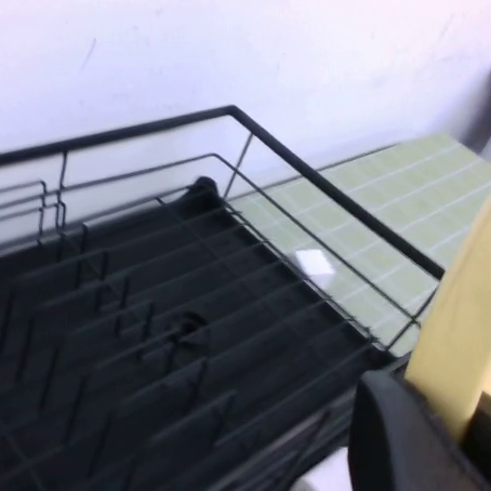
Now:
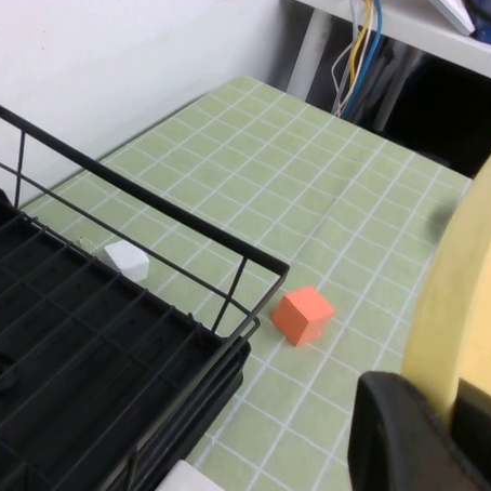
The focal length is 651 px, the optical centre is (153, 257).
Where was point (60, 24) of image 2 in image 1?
[303, 48]
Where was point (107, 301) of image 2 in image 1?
[292, 297]
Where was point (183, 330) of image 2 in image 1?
[356, 342]
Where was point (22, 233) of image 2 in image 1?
[223, 222]
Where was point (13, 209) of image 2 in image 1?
[220, 200]
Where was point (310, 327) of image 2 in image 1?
hidden
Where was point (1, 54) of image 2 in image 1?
[251, 64]
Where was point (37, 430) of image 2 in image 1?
[221, 384]
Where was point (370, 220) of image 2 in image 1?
out of view
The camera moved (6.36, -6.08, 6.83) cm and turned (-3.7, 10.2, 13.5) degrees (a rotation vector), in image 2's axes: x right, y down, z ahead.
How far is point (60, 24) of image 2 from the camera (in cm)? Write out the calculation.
In image 1: (303, 48)
Lens distortion: small
With the camera's turn undone = (303, 48) rotated by (3.7, -10.2, -13.5) degrees = (130, -11)
Parallax in x = 130 − 60 = 70 px
Pixels from centre = 130 − 153 = -23 px
Depth = (focal length × move right − pixels from centre × move ahead) / parallax = (651 × 6.36 − (-23) × 6.83) / 70 = (4140.36 − (-157.09)) / 70 = 4297.45 / 70 = 61.4 cm
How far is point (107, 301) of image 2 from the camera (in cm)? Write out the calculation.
In image 1: (292, 297)
Lens distortion: small
With the camera's turn undone = (292, 297) rotated by (3.7, -10.2, -13.5) degrees = (175, 235)
Parallax in x = 175 − 107 = 68 px
Pixels from centre = 175 − 153 = 22 px
Depth = (focal length × move right − pixels from centre × move ahead) / parallax = (651 × 6.36 − 22 × 6.83) / 68 = (4140.36 − 150.26) / 68 = 3990.1 / 68 = 58.7 cm
